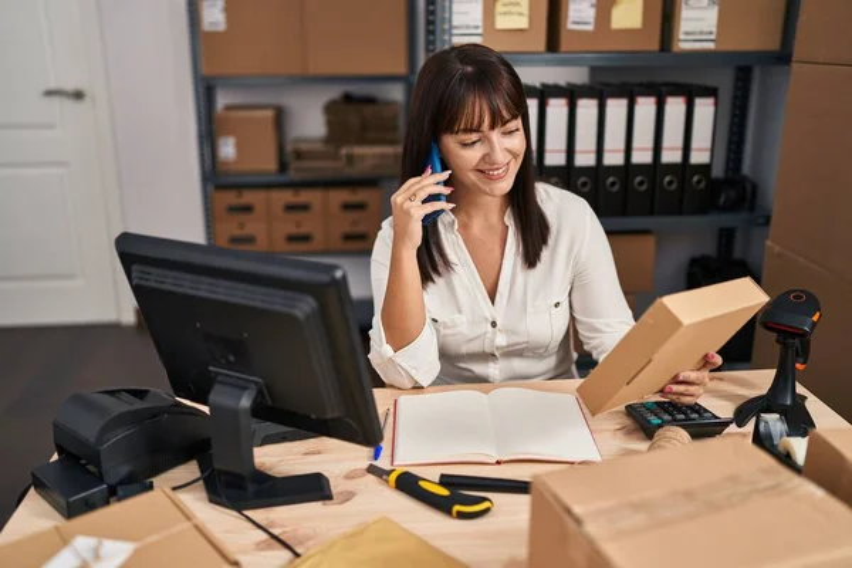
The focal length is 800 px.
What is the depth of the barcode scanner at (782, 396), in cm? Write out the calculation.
Edges: (808, 290), (766, 451)
Physical size: about 25.7 cm
Apparent size = sqrt((808 - 766)^2 + (451 - 290)^2) = 166 px
Distance from the camera = focal length * physical size / apparent size = 800 * 25.7 / 166 = 123.9 cm
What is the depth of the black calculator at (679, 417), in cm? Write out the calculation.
Edges: (632, 421), (732, 418)
Physical size: about 15.1 cm
Apparent size = sqrt((732 - 632)^2 + (421 - 418)^2) = 100 px
Distance from the camera = focal length * physical size / apparent size = 800 * 15.1 / 100 = 120.8 cm
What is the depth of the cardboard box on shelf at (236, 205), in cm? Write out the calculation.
Edges: (211, 205), (267, 205)
Physical size: about 20.0 cm
Apparent size = 267 - 211 = 56 px
Distance from the camera = focal length * physical size / apparent size = 800 * 20.0 / 56 = 285.7 cm
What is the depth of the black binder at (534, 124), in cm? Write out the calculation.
Edges: (529, 84), (538, 174)
Physical size: about 27.9 cm
Apparent size = sqrt((538 - 529)^2 + (174 - 84)^2) = 90 px
Distance from the camera = focal length * physical size / apparent size = 800 * 27.9 / 90 = 248.0 cm
